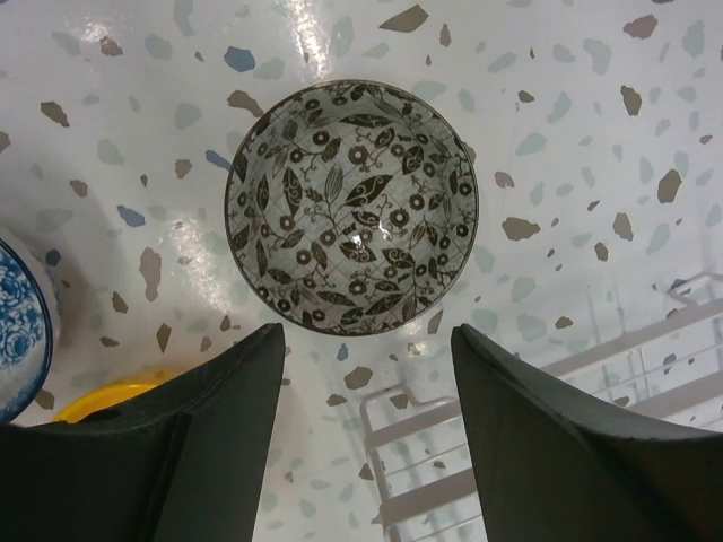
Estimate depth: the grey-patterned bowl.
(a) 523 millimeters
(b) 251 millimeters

(b) 251 millimeters

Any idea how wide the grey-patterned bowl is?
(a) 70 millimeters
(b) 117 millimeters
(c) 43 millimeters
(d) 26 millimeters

(b) 117 millimeters

